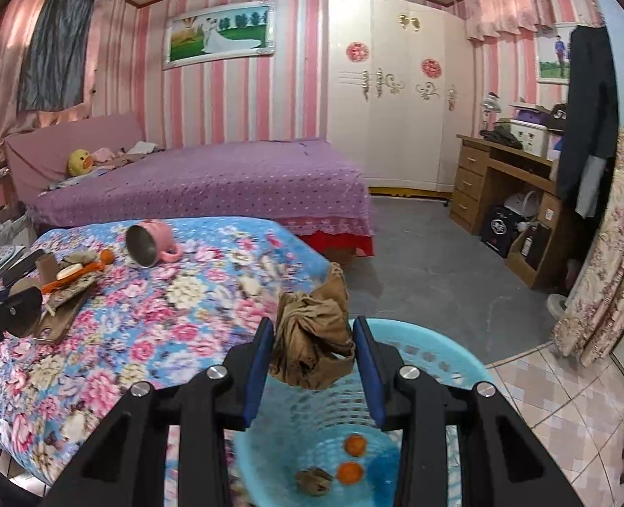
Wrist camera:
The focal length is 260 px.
- Is the surface at (409,317) or the surface at (159,137) the nearer one?
- the surface at (409,317)
- Please tell me the depth of the surface at (172,397) as seen from the camera.
- 6.6 cm
- Work out how far the surface at (258,437) is from the camera's viewpoint.
- 19.4 cm
- How far is the surface at (272,399) to the surface at (172,397)?
- 20.0 cm
- How much distance separates the camera from the surface at (353,102)?
- 208.3 cm
- Estimate the distance that separates the surface at (258,437) and the surface at (353,102).
- 247.0 cm
- What distance separates the surface at (272,399) from the camera?
- 23.8 cm
- Can you measure the surface at (159,137) to the surface at (409,317)?
- 322.4 cm
